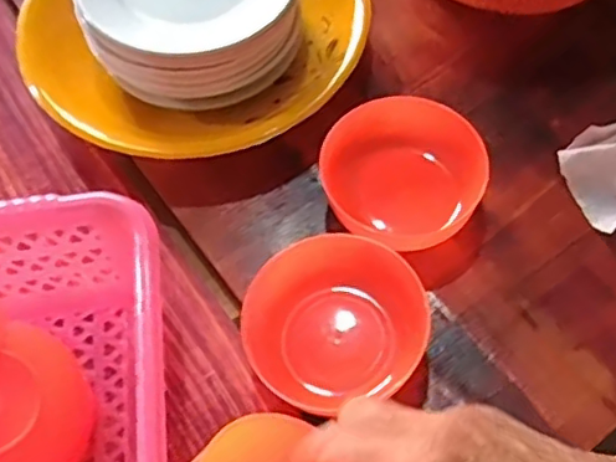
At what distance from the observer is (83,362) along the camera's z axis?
17.62 inches

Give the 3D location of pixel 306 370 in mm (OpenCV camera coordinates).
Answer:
(0, 82, 424)

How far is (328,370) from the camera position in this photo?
0.42 m

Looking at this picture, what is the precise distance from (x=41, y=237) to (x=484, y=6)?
0.35 meters

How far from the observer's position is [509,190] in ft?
1.58

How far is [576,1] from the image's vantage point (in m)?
0.51

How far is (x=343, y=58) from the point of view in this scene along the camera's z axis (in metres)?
0.50

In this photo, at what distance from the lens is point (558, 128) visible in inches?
19.57

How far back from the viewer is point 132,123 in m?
0.51

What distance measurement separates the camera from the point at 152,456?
349 millimetres

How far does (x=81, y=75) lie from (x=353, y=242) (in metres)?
0.24

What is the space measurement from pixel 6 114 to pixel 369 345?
0.31 m

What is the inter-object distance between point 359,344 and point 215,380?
0.294 ft

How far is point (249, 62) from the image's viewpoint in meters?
0.51

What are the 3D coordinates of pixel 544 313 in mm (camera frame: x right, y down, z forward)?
(147, 51, 437)

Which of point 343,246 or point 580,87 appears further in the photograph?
point 580,87

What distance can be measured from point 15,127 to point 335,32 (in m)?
0.24

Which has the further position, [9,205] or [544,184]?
[544,184]

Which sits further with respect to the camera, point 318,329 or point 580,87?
point 580,87

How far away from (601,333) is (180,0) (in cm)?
34.7

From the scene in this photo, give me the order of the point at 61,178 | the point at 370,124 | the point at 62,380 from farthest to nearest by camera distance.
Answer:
the point at 61,178
the point at 370,124
the point at 62,380

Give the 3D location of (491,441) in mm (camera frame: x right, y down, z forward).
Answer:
(61, 70, 235)

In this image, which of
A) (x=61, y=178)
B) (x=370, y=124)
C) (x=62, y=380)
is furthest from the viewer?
(x=61, y=178)
